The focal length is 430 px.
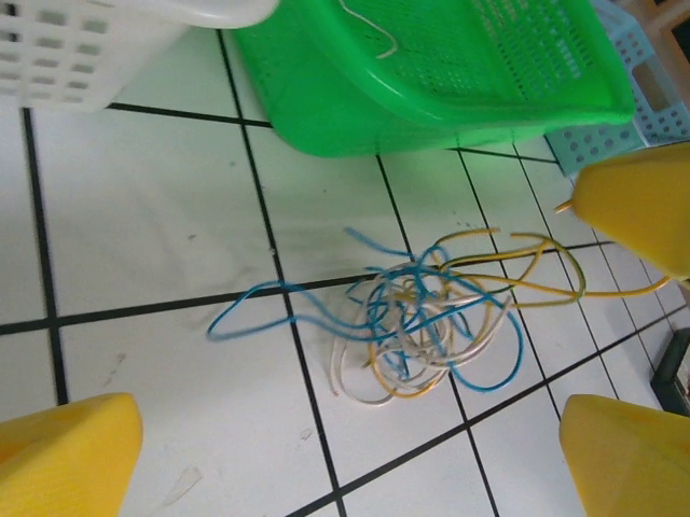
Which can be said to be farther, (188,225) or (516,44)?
(516,44)

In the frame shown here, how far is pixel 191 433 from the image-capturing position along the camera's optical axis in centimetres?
17.1

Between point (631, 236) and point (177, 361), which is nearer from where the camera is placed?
point (631, 236)

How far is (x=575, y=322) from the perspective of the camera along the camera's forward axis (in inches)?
14.83

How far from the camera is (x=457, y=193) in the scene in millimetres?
339

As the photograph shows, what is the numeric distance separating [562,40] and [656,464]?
1.482 feet

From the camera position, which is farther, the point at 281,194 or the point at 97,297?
the point at 281,194

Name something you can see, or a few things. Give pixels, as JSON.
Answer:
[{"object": "cables", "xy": [418, 321]}]

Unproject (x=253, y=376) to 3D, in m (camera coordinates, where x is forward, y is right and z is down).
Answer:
(0.194, -0.041, 0.053)

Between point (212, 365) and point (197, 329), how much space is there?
0.017 meters

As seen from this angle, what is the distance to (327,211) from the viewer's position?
0.833 ft

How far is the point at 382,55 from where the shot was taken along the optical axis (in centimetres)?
33.4

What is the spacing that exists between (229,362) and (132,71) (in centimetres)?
12.3

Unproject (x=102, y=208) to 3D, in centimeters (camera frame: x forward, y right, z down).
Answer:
(18.1, -10.3, -2.3)

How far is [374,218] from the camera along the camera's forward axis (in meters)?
0.275

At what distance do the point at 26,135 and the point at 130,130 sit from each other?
0.041 meters

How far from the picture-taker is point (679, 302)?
0.549m

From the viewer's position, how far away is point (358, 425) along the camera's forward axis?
0.216 m
